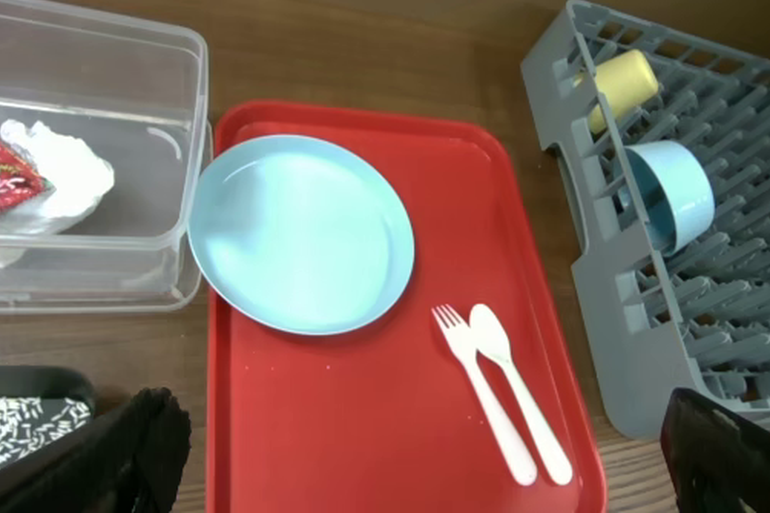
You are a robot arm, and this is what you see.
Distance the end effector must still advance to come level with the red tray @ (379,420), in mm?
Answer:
206 millimetres
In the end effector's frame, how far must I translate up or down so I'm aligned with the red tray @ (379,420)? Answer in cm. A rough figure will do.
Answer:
down by 22 centimetres
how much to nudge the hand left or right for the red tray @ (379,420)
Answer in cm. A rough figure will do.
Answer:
left by 3 centimetres
